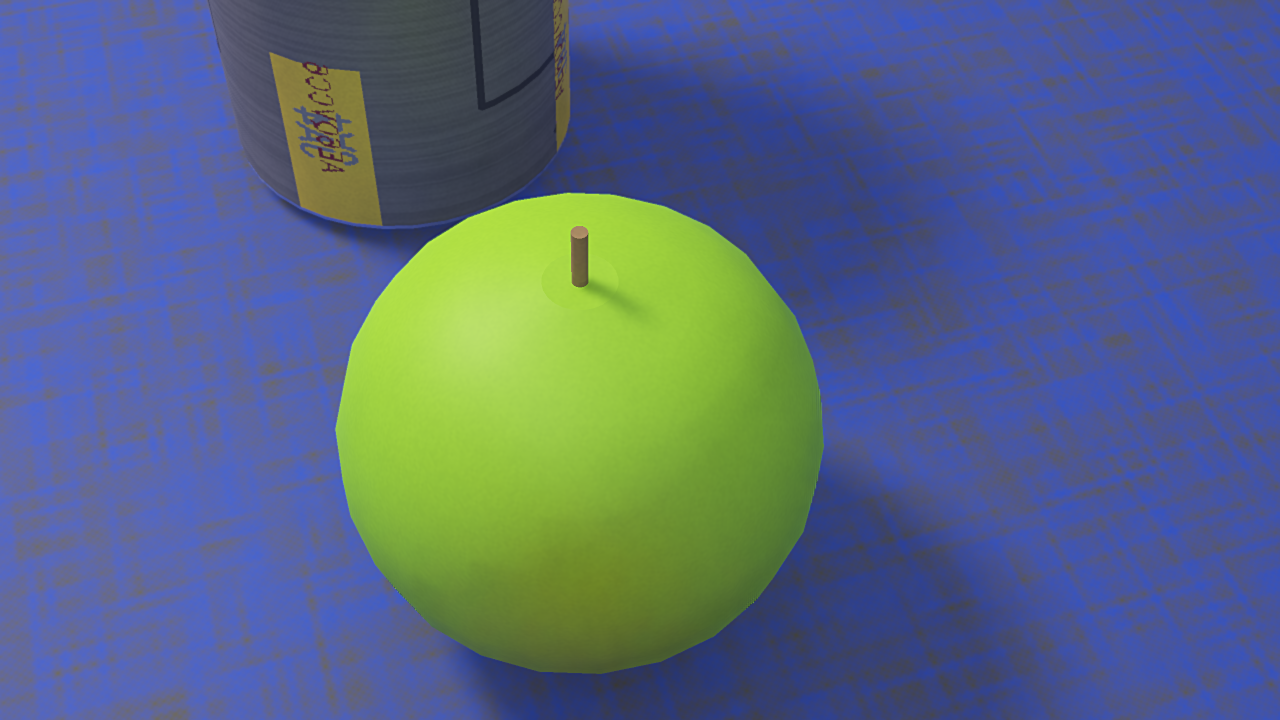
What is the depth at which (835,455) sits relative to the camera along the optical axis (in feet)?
0.975

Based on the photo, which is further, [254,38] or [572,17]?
[572,17]

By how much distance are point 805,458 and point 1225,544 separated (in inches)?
3.87

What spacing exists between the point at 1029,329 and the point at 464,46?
0.418 feet

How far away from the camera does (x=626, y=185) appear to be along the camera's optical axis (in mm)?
343

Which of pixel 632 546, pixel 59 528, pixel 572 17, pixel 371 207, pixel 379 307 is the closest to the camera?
pixel 632 546

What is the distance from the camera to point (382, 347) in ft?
0.762

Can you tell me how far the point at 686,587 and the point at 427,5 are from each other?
12.3cm

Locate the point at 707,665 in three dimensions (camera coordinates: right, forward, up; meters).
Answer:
(0.012, 0.268, -0.053)

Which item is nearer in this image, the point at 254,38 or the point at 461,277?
the point at 461,277

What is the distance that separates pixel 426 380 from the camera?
0.223 meters

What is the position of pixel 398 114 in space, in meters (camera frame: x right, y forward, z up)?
(-0.047, 0.303, 0.048)

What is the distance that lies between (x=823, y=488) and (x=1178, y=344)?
0.084 m

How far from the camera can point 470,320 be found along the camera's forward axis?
0.735ft

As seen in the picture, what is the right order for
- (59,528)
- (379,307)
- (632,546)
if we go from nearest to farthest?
(632,546) < (379,307) < (59,528)

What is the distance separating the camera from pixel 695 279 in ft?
0.757

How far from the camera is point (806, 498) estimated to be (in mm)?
240

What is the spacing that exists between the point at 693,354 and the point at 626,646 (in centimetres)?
4.6

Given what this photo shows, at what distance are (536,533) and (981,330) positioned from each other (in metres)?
0.135

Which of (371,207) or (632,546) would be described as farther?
(371,207)

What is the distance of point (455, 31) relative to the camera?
0.292 meters

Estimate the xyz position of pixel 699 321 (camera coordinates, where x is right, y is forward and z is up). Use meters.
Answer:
(0.009, 0.226, 0.006)

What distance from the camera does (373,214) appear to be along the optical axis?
324mm
